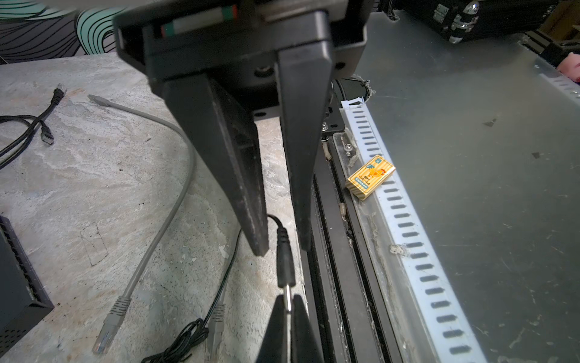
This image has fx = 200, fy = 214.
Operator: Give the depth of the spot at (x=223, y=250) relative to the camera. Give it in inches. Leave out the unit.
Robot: 9.2
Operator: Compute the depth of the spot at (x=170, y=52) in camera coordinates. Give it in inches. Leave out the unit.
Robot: 3.0
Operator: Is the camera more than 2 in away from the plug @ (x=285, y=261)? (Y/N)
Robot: Y
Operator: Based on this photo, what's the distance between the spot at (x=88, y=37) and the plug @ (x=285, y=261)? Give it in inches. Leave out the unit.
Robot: 30.0
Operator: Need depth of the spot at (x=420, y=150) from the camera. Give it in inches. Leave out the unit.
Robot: 11.5
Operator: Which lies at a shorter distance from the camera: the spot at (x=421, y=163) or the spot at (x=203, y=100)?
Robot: spot at (x=203, y=100)
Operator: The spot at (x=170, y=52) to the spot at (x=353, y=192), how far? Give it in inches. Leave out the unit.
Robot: 8.8
